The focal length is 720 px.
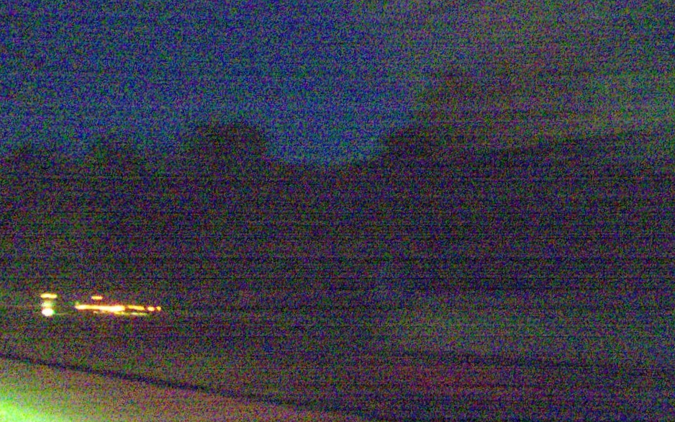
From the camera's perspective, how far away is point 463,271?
29.3m

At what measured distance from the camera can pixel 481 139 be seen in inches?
1609

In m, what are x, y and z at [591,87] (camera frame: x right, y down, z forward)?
(1.41, -0.66, 3.93)

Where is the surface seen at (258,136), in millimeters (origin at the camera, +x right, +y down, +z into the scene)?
(-5571, -5126, 52947)

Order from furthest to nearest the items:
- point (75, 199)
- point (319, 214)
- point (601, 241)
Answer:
point (75, 199) → point (319, 214) → point (601, 241)

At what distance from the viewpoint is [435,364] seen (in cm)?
1642

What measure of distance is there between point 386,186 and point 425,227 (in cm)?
1089

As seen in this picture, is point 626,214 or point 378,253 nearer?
point 626,214

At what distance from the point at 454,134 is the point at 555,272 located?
13673mm

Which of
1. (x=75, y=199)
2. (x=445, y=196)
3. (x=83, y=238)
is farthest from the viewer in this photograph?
(x=75, y=199)

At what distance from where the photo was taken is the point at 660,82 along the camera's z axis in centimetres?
373

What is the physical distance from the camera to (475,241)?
30719mm

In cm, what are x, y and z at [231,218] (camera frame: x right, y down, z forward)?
(-712, 54, 4966)

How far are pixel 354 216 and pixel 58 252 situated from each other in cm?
2784

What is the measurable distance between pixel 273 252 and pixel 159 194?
17.2m

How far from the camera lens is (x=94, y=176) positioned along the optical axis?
60004 millimetres

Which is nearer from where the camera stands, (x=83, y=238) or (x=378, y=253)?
(x=378, y=253)

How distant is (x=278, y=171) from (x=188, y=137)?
13.9 metres

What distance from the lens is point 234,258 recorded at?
44.1m

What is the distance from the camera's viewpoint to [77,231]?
54.1 meters

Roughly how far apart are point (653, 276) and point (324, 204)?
21.2 meters

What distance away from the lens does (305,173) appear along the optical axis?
169ft
